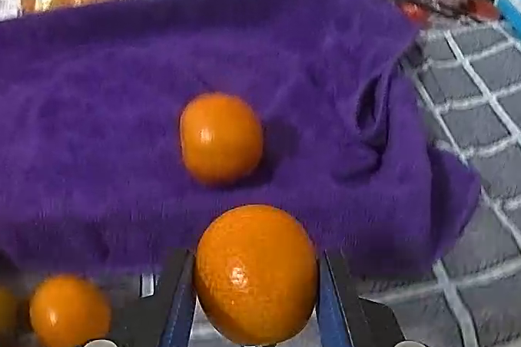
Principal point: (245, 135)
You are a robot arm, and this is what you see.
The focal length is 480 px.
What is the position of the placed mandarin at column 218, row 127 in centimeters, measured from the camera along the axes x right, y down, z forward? (-1.7, -0.7, 21.4)
